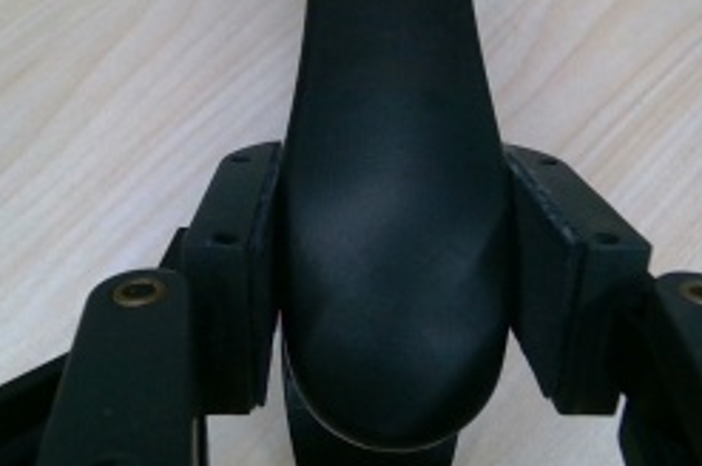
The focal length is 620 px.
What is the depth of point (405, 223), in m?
0.092
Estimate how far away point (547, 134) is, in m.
0.198
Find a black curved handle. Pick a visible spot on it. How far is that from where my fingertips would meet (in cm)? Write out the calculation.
Where the fingertips would meet: at (402, 231), depth ≈ 11.2 cm
Black curved handle: at (393, 188), depth ≈ 9.4 cm
Forward = object depth − fingertip depth = 9.4 − 11.2 = -1.8 cm
Right of the fingertips ≈ -0.3 cm
Down from the fingertips ≈ -0.8 cm
Total distance = √(forward² + right² + down²) = √((-1.8)² + (-0.3)² + (-0.8)²) = 2.0 cm
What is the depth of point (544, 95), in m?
0.204
